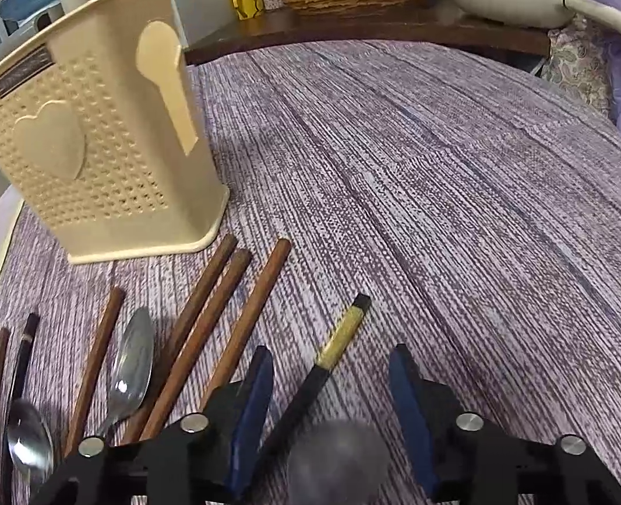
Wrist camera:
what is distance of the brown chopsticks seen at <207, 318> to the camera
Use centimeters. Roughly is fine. 17 cm
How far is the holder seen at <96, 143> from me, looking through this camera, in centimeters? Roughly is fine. 15 cm
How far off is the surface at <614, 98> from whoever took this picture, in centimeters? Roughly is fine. 41 cm
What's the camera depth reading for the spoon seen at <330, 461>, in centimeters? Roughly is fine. 12 cm
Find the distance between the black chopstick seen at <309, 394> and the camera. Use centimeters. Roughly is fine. 14 cm
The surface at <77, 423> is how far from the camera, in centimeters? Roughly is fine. 14 cm
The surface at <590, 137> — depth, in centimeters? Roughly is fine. 23 cm
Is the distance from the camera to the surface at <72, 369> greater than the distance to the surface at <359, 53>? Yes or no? No
